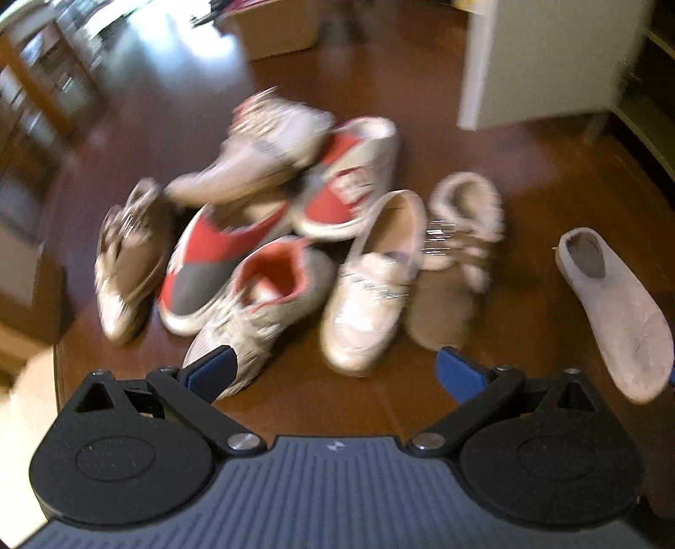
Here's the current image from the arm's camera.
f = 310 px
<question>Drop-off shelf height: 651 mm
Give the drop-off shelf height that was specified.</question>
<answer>The drop-off shelf height is 651 mm.</answer>
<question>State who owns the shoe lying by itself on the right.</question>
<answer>I can't tell from the photo who owns that shoe.</answer>
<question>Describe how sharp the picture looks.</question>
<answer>Somewhat soft and blurry.</answer>
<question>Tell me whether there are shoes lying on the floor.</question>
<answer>Yes, there are.</answer>
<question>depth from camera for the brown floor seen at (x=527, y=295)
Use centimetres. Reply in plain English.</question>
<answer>39.2 centimeters from the camera.</answer>
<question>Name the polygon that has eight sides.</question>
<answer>A polygon with eight sides is called an octagon.</answer>
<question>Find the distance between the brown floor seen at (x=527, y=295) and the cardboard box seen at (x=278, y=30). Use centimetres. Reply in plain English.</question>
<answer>About 89.5 centimeters apart.</answer>
